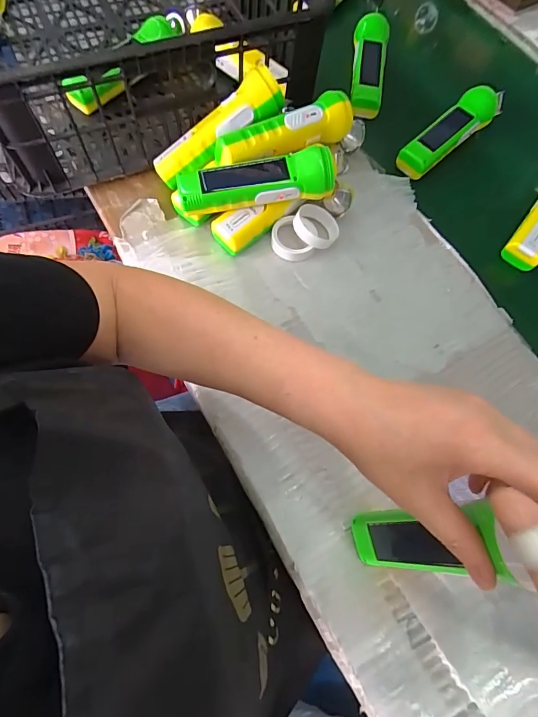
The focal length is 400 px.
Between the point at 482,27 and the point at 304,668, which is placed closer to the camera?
the point at 304,668

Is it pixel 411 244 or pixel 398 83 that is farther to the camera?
pixel 398 83

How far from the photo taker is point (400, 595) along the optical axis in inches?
13.02

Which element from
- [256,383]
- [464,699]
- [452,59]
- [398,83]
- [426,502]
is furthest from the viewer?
[398,83]

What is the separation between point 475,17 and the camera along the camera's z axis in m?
0.604

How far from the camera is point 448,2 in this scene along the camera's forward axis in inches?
24.51

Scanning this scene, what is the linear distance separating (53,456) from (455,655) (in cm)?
34.4

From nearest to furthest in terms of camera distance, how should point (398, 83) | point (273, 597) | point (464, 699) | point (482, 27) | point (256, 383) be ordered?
point (256, 383)
point (464, 699)
point (273, 597)
point (482, 27)
point (398, 83)

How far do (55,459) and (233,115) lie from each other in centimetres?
40.1

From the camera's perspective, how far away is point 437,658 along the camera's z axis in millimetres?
314

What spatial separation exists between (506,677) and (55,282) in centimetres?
44.6

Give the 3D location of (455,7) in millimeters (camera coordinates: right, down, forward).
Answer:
(292, -550, 620)

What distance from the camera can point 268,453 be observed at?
0.369 m

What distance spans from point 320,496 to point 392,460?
0.503 ft

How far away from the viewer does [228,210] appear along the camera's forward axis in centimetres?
42.4

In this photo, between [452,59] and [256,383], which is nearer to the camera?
[256,383]

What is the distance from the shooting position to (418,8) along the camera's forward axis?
2.122 feet

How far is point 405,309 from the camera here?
0.429m

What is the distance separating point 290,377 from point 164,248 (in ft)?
0.885

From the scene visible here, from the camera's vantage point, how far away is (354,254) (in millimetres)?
448

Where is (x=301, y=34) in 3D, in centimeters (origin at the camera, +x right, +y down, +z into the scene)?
(3.3, -33.2, 40.4)

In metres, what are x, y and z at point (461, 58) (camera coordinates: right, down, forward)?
(0.326, -0.507, 0.669)
